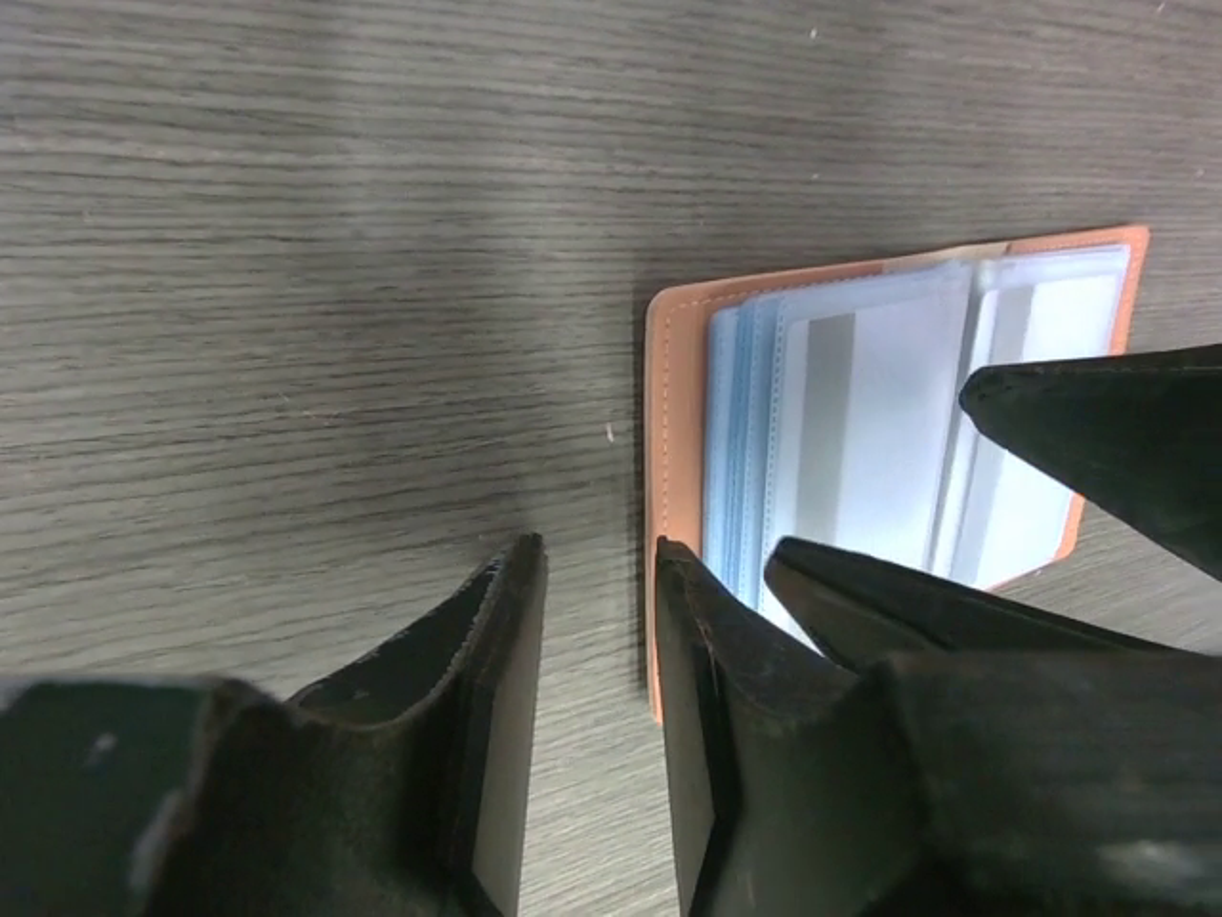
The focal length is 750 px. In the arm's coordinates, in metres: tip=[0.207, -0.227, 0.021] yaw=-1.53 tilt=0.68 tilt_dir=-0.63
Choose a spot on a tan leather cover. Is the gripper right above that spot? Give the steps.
Tan leather cover: at (680, 310)
Where the gripper would land: (576, 536)
Gap right in the picture ≈ 0.021 m
Gap up in the picture ≈ 0.046 m
Picture right, in the arm's axes = (cos(yaw), sin(yaw)) = (cos(-1.53), sin(-1.53)) = (0.041, -0.999)
Picture up, in the arm's axes = (-sin(yaw), cos(yaw)) = (0.999, 0.041)
Move = gap right × picture right + gap up × picture up = 0.021 × (0.041, -0.999) + 0.046 × (0.999, 0.041) = (0.047, -0.019) m
Target = tip + move = (0.207, -0.227) + (0.047, -0.019) = (0.254, -0.246) m
Length of the move = √(0.047² + (-0.019)²) = 0.051 m
Lined up (within 0.02 m)? 0.051 ≥ 0.02, so no
